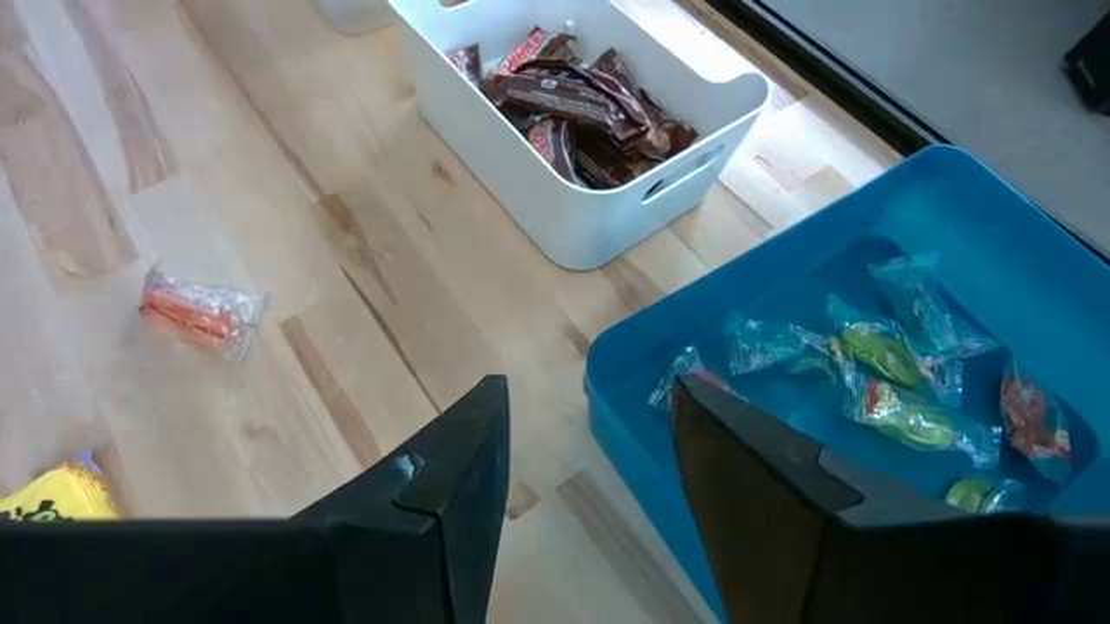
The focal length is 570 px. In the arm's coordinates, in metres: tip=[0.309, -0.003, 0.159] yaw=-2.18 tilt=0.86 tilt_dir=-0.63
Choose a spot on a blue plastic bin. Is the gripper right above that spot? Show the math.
Blue plastic bin: at (1024, 278)
Spot straight below the gripper: (568, 526)
Error right in the picture ≈ 0.248 m
Error up in the picture ≈ 0.125 m
Picture right, in the arm's axes = (cos(yaw), sin(yaw)) = (cos(-2.18), sin(-2.18)) = (-0.572, -0.820)
Picture up, in the arm's axes = (-sin(yaw), cos(yaw)) = (0.820, -0.572)
Move = error right · picture right + error up · picture up = 0.248 · (-0.572, -0.820) + 0.125 · (0.820, -0.572) = (-0.039, -0.275) m
Goal = tip + move = (0.309, -0.003) + (-0.039, -0.275) = (0.270, -0.278) m
Length of the move = √((-0.039)² + (-0.275)²) = 0.278 m
Lined up (within 0.02 m)? 0.278 ≥ 0.02, so no
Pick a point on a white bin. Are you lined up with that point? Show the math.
White bin: at (583, 224)
Spot straight below the gripper: (568, 526)
Error right in the picture ≈ 0.006 m
Error up in the picture ≈ 0.135 m
Picture right, in the arm's axes = (cos(yaw), sin(yaw)) = (cos(-2.18), sin(-2.18)) = (-0.572, -0.820)
Picture up, in the arm's axes = (-sin(yaw), cos(yaw)) = (0.820, -0.572)
Move = error right · picture right + error up · picture up = 0.006 · (-0.572, -0.820) + 0.135 · (0.820, -0.572) = (0.107, -0.082) m
Goal = tip + move = (0.309, -0.003) + (0.107, -0.082) = (0.416, -0.085) m
Length of the move = √(0.107² + (-0.082)²) = 0.135 m
Lined up (within 0.02 m)? 0.135 ≥ 0.02, so no
